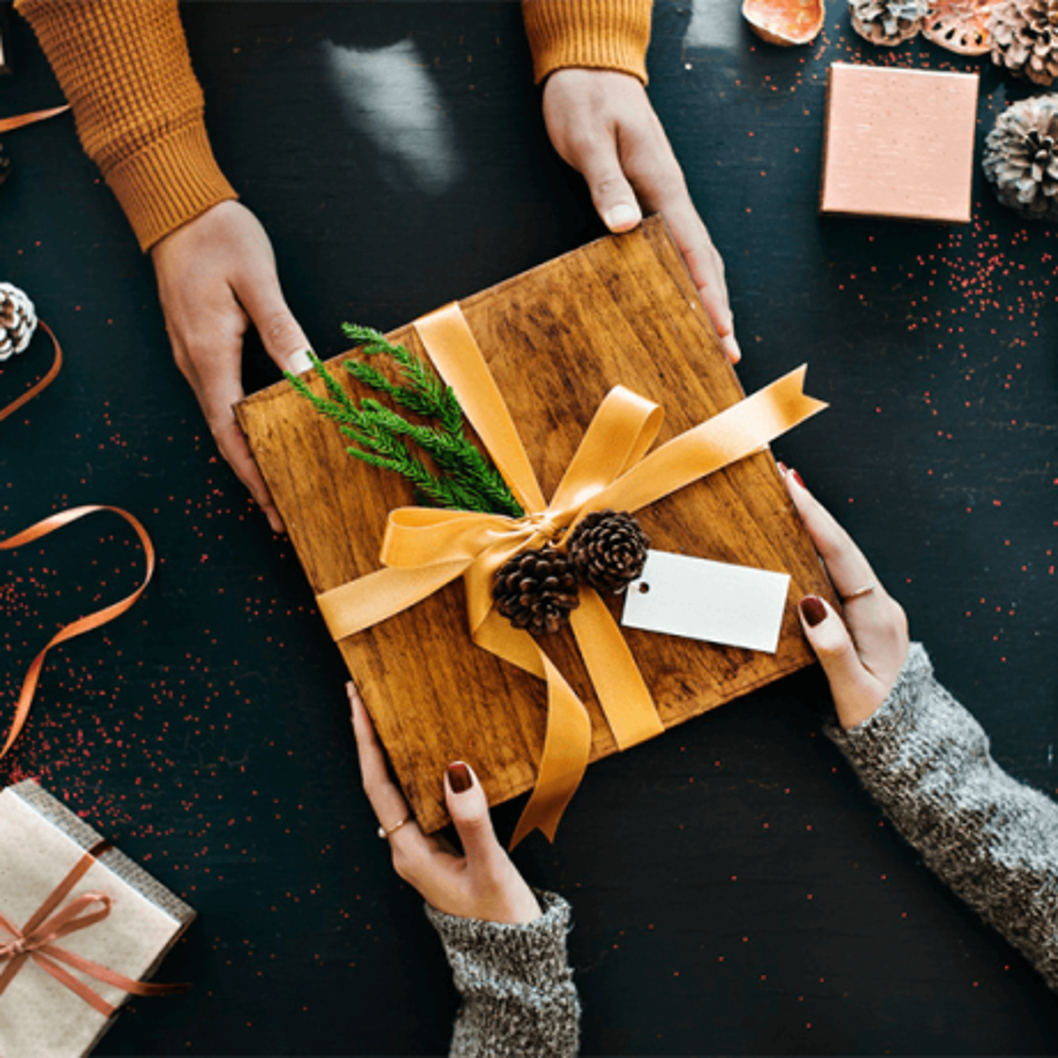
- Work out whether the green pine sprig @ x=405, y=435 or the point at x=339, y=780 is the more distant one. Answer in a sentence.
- The point at x=339, y=780 is more distant.
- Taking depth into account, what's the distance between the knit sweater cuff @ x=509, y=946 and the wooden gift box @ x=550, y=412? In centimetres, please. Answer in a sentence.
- I get 33.6 centimetres.
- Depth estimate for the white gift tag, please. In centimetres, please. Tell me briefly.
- Somewhere near 58.7 centimetres.
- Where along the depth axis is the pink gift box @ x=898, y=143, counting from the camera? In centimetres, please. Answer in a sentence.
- It's 69.4 centimetres away.
